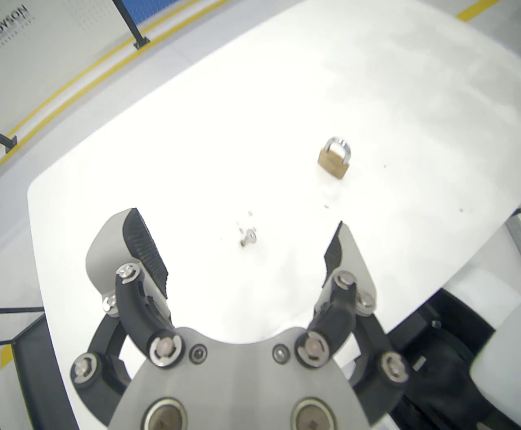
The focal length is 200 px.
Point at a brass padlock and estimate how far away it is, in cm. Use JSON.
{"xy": [330, 160], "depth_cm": 27.4}
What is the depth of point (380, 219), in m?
0.26
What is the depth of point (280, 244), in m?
0.27
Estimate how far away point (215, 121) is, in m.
0.36
